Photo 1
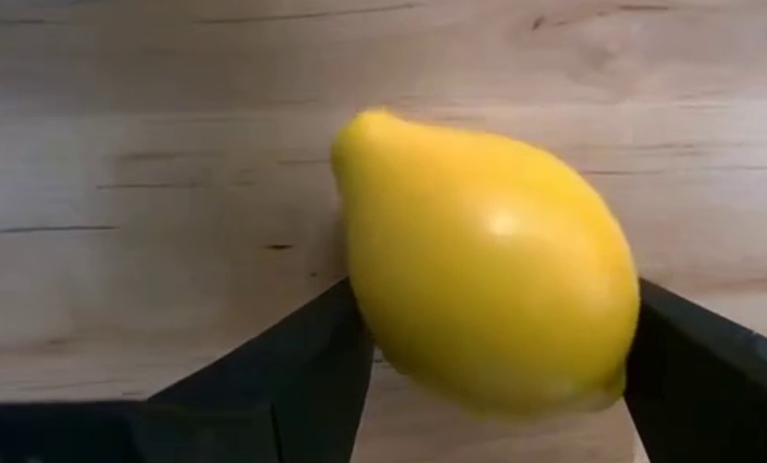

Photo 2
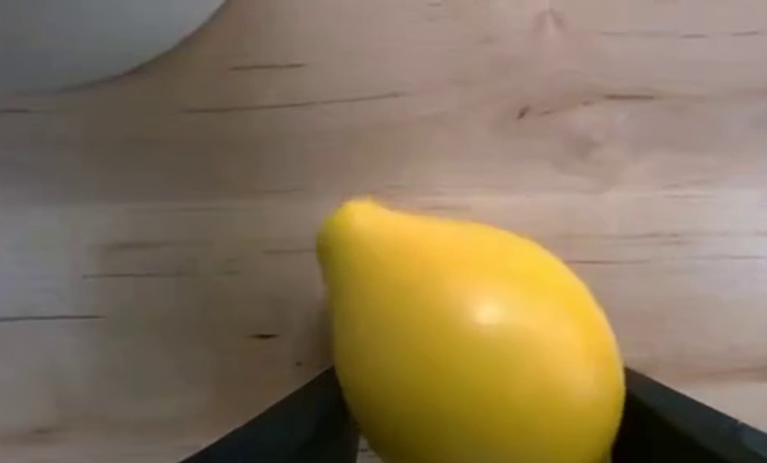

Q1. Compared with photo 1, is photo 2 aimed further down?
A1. no

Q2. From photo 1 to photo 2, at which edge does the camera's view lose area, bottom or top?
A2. bottom

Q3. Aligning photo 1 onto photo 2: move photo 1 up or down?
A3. down

